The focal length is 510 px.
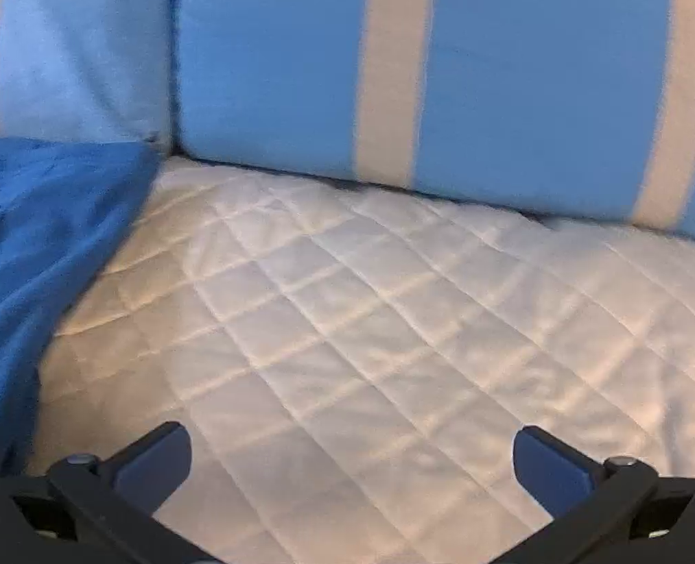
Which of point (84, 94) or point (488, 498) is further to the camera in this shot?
point (84, 94)

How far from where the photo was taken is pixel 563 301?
285 millimetres

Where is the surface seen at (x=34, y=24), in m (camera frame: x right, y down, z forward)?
(-0.289, -0.242, 0.364)

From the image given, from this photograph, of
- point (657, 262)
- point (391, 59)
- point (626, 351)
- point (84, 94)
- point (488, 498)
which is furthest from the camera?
point (84, 94)

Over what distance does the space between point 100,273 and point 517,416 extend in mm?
289

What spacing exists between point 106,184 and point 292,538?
254 millimetres

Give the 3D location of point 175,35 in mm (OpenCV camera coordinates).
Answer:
(-144, -209, 378)

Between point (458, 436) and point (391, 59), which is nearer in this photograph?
point (458, 436)

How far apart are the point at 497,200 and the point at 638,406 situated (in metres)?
0.20

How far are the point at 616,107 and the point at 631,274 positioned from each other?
12.2cm

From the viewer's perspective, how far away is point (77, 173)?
31.2 centimetres

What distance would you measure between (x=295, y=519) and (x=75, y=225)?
225 mm

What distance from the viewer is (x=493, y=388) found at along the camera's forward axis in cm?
25.0

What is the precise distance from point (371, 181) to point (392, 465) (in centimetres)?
23.4

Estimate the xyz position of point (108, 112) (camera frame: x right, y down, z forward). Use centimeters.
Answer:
(-21.2, -15.2, 40.3)

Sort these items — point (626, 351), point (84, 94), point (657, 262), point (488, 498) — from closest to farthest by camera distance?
point (488, 498) < point (626, 351) < point (657, 262) < point (84, 94)

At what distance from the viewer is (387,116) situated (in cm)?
36.3

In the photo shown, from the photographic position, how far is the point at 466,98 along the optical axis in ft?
1.12

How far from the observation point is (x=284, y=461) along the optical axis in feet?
0.75

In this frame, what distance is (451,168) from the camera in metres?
0.37

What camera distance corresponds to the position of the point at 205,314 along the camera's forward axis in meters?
0.30

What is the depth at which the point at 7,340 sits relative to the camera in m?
0.23

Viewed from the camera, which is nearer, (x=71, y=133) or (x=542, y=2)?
(x=542, y=2)
